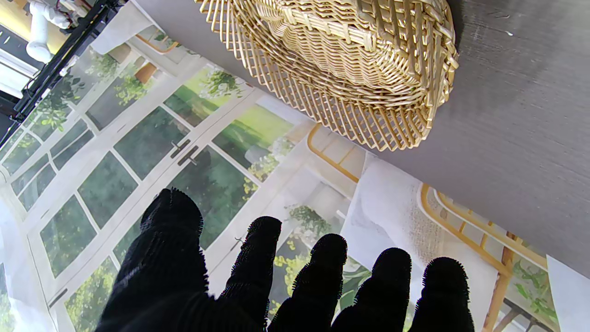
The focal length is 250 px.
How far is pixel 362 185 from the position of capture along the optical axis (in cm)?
54.3

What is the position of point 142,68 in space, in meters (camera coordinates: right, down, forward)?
(-0.548, -0.402, 0.942)

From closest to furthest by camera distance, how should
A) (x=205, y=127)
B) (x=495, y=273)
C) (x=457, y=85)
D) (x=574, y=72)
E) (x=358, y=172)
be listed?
(x=574, y=72) < (x=457, y=85) < (x=495, y=273) < (x=358, y=172) < (x=205, y=127)

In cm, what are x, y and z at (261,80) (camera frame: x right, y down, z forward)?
(-4.2, -14.7, 38.9)

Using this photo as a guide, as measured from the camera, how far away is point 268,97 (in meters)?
0.723

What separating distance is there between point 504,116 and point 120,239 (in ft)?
2.760

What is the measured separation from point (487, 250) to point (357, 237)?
8.63 inches

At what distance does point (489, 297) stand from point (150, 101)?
1.038 m

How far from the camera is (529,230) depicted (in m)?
0.369

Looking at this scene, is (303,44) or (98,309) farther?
(98,309)

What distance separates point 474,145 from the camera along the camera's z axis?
30.1 cm

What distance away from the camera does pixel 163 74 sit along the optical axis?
894 millimetres

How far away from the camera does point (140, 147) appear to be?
80.0 cm

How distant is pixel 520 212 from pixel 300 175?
0.395m

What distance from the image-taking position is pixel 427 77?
0.569 ft

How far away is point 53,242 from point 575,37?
1118 mm

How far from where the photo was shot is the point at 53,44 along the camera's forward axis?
5.023 ft

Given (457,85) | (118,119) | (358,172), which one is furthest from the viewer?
(118,119)

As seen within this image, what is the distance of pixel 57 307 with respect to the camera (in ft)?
2.179

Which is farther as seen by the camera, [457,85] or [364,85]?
[364,85]

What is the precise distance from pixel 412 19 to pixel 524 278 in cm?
47.2

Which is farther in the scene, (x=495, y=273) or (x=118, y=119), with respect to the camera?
(x=118, y=119)

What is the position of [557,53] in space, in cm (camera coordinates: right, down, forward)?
(17.9, -8.1, 16.3)
